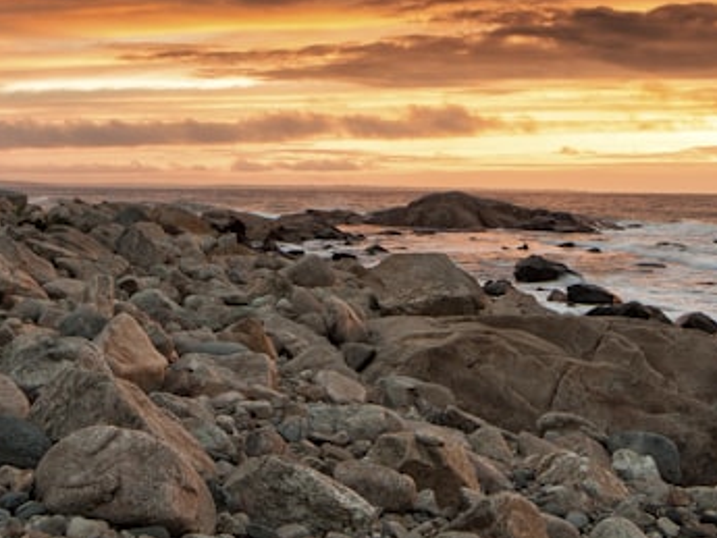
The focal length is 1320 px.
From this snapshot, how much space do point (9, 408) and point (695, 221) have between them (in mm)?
66637

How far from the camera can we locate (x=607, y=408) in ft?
28.0

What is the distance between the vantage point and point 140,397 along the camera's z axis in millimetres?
5423

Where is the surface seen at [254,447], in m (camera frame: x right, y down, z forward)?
(-0.45, 0.77, 5.70)

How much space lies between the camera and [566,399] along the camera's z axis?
8581 millimetres

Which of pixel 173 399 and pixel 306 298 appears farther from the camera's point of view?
pixel 306 298

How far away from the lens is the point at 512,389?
864cm

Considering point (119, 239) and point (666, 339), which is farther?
point (119, 239)

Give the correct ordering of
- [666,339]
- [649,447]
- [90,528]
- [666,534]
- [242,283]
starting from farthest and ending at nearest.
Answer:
1. [242,283]
2. [666,339]
3. [649,447]
4. [666,534]
5. [90,528]

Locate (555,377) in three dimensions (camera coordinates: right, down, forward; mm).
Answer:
(1317, 721, 8741)

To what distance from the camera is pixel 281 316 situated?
996cm

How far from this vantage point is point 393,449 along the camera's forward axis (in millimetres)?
5488

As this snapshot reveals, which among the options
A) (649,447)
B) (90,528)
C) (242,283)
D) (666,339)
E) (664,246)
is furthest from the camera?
(664,246)

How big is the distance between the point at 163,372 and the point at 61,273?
18.6ft

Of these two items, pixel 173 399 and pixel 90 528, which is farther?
pixel 173 399

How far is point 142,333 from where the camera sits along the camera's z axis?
22.6 ft

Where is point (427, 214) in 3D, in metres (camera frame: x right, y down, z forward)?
(2.58, -2.02, 49.38)

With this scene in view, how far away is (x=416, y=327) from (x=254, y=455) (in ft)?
14.3

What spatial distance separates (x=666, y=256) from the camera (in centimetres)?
3595

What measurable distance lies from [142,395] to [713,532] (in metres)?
2.59

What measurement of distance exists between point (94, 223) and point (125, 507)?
12.7m

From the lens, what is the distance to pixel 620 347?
32.8ft

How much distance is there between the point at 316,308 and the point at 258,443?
15.3 feet
